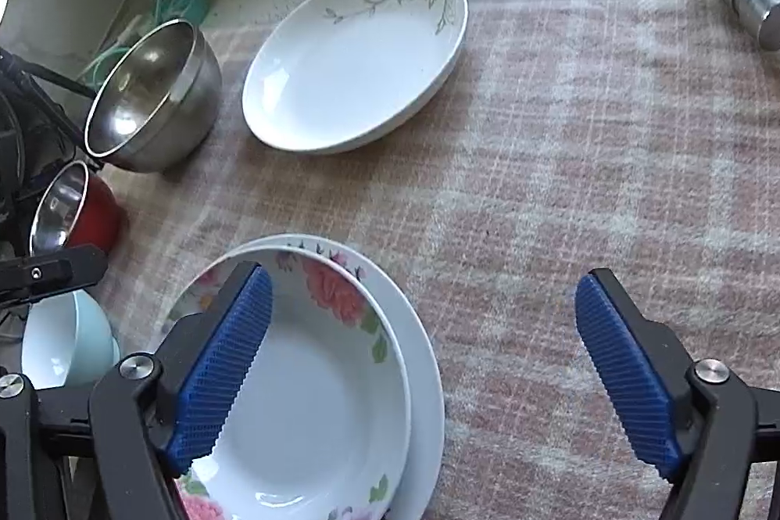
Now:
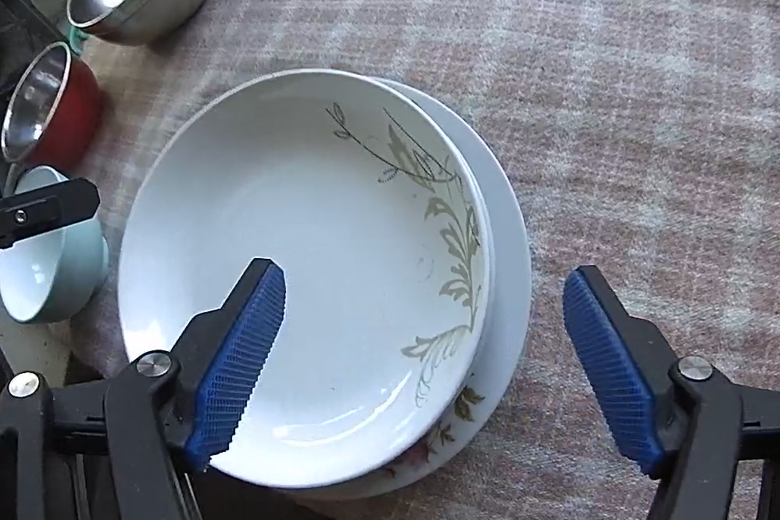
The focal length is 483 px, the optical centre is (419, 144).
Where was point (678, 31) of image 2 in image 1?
[630, 187]
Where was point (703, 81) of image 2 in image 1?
[649, 242]
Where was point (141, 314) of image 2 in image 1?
hidden
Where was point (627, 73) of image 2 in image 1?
[570, 236]
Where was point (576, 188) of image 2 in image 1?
[509, 350]
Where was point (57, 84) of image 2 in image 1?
[78, 198]
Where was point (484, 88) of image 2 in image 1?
[433, 251]
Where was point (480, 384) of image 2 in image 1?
[397, 517]
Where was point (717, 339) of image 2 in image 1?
[633, 499]
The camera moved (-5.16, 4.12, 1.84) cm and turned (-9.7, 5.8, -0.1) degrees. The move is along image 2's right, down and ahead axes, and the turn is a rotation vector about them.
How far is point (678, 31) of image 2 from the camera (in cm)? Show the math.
Same point in image 1: (630, 187)
Lens distortion: too large to triangulate
Estimated depth ≈ 22.2 cm
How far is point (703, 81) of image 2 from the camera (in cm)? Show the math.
Same point in image 1: (649, 242)
Lens distortion: too large to triangulate
Estimated depth ≈ 20.8 cm
